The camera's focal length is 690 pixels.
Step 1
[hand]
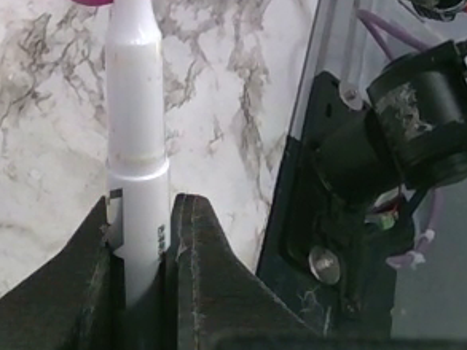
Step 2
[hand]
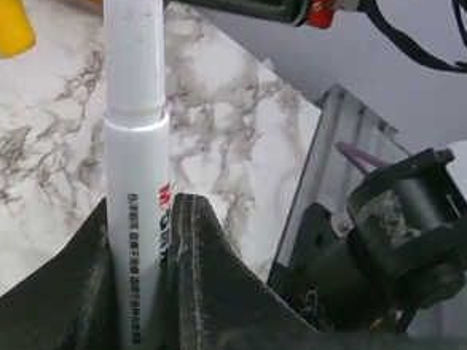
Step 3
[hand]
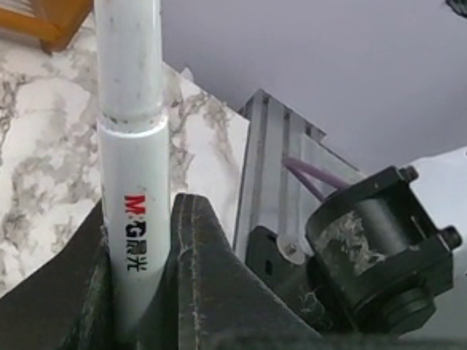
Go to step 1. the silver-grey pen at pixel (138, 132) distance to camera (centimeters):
9.9
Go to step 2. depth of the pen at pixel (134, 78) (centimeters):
9.3
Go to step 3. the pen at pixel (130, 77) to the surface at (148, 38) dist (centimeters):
0.6
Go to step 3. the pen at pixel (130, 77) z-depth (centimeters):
8.7
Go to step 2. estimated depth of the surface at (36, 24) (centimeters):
54.0
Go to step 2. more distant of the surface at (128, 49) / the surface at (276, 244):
surface at (276, 244)
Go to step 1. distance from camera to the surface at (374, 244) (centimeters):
56.3
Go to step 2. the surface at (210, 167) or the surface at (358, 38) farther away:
surface at (358, 38)
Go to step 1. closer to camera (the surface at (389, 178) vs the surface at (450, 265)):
surface at (389, 178)
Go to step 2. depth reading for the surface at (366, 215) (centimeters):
47.0
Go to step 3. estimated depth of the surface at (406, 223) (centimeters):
42.2
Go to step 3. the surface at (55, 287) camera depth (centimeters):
9.2
